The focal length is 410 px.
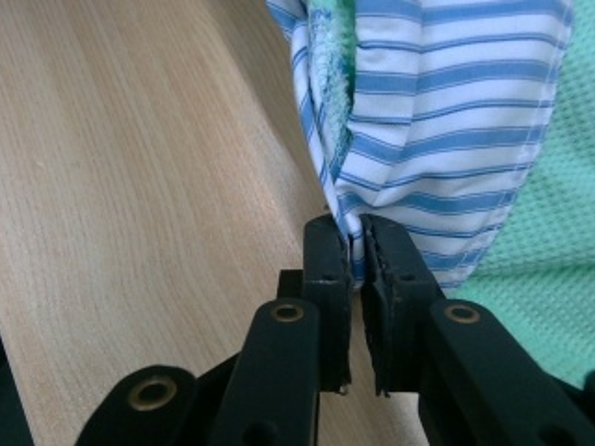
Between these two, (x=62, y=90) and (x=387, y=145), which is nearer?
(x=387, y=145)

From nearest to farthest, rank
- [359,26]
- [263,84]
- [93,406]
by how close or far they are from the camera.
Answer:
[359,26] → [93,406] → [263,84]

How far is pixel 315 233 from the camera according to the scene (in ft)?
0.301

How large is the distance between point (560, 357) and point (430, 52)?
77 mm

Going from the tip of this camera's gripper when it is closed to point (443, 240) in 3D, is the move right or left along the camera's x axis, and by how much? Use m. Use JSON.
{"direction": "right", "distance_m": 0.020}

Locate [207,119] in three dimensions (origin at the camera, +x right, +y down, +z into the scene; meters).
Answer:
(-0.030, -0.034, 0.135)

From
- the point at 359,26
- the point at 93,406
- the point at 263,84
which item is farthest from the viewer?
the point at 263,84

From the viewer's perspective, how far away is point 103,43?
145mm

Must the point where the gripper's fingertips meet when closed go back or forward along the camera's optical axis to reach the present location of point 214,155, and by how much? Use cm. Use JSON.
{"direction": "forward", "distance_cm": 2.0}

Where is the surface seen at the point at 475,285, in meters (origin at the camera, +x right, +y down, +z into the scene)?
(0.043, 0.015, 0.096)

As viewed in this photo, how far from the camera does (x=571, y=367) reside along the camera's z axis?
9.1 centimetres

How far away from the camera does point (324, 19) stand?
0.289 ft

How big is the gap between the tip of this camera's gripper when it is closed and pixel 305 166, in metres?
0.032

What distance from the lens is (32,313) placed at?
0.398ft

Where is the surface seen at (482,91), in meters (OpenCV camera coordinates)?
(0.042, -0.030, 0.089)

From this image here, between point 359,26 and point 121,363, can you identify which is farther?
point 121,363

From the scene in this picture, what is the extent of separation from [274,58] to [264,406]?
120 mm

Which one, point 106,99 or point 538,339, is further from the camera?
point 106,99

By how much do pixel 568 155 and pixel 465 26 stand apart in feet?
0.193

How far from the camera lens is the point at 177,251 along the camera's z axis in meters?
0.124

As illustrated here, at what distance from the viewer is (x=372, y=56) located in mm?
86

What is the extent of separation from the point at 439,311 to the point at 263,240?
0.216ft

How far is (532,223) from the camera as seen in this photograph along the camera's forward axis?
0.309ft

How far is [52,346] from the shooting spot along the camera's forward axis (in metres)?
0.118

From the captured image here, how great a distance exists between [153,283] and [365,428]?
0.073m

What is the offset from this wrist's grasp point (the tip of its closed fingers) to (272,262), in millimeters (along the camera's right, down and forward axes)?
(-22, 6, 10)

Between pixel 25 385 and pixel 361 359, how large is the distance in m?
0.094
